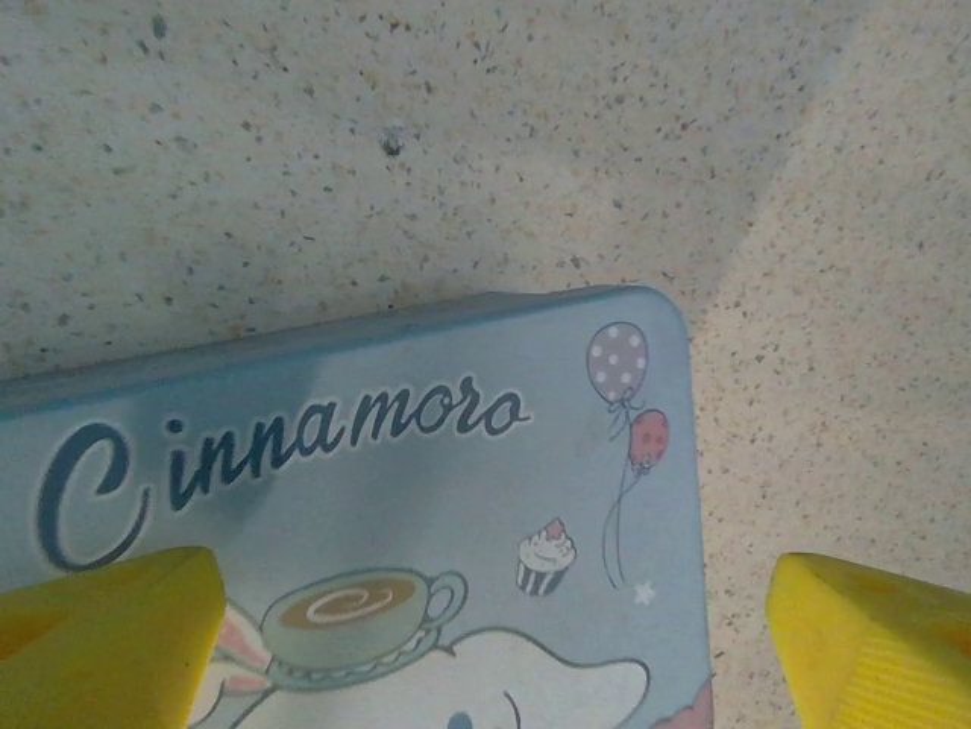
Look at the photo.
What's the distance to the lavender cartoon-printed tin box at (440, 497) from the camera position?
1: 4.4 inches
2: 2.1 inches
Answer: 1
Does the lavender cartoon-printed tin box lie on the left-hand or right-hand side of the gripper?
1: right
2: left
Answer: 2
